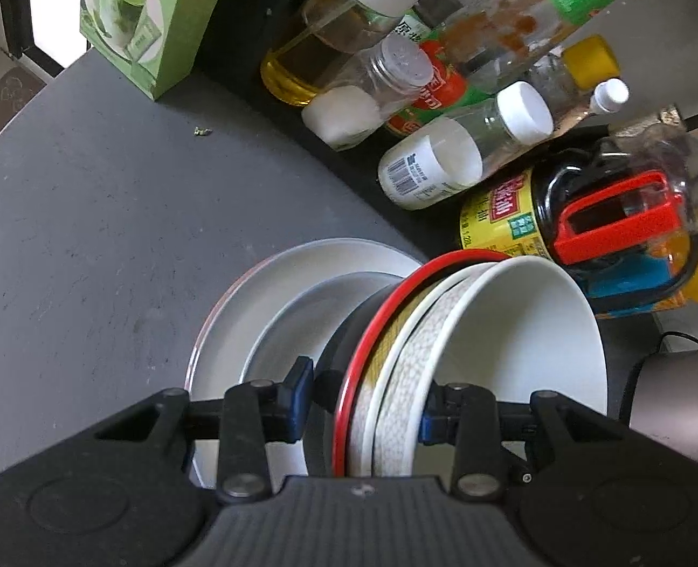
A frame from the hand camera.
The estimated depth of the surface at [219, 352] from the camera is 20.3 cm.
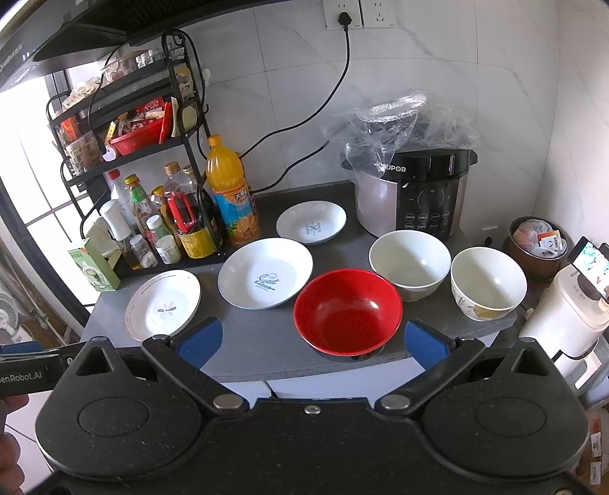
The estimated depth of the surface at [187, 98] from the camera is 53.1 cm.
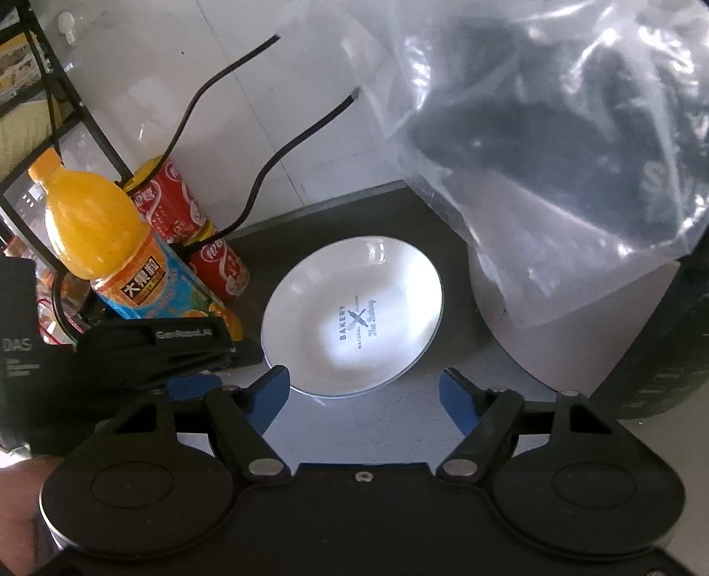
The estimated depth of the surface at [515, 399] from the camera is 8.2 cm.
